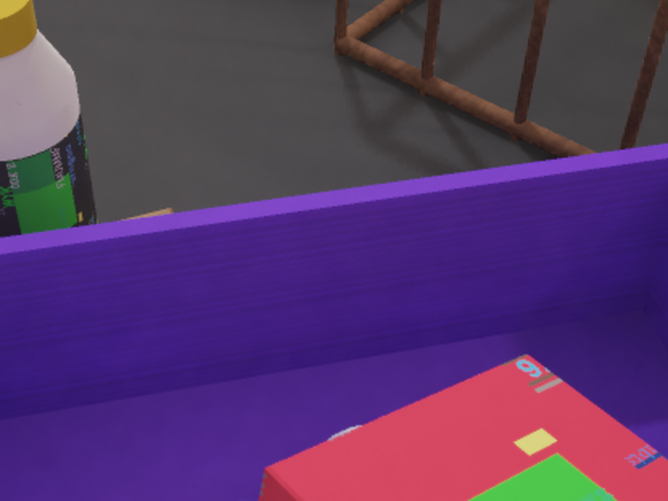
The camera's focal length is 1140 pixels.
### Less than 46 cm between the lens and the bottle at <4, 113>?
Yes

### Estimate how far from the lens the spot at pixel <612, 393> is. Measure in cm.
Approximately 37.9 cm

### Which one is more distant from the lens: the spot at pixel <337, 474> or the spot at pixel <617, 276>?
The spot at pixel <617, 276>

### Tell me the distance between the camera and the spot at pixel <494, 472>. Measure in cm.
Approximately 26.8 cm

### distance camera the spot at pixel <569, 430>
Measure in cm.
Approximately 28.7 cm

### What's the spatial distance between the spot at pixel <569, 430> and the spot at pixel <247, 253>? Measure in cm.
Approximately 10.9 cm

